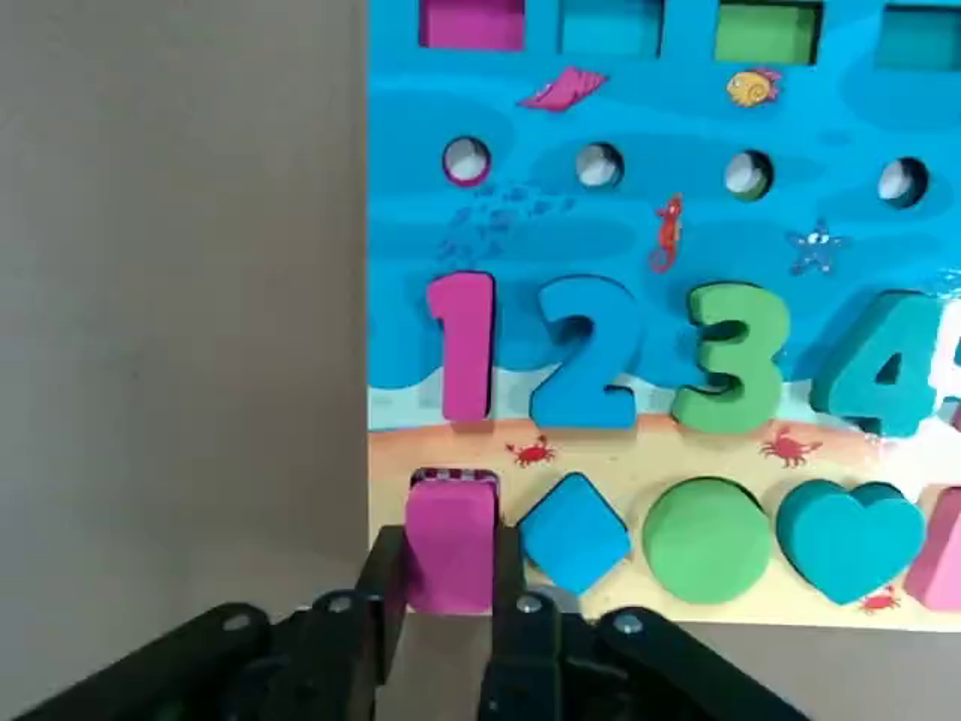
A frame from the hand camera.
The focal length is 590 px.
Q: Suppose the teal heart slid a tiny bit left within the picture. Would its on-screen distance from the blue diamond grow? Answer in JSON.
A: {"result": "no"}
Q: Imagine wiping the image blank with a sideways stroke beginning at the right border. Does the green circle vanish ahead of the centre point? Answer in JSON.
A: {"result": "yes"}
Q: Suppose the camera faces due south. Is the teal heart on the east or west side of the blue diamond? Answer in JSON.
A: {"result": "west"}
Q: When the green circle is dragged toward the photo's centre, which side of it trails, right or left? Answer in JSON.
A: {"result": "right"}
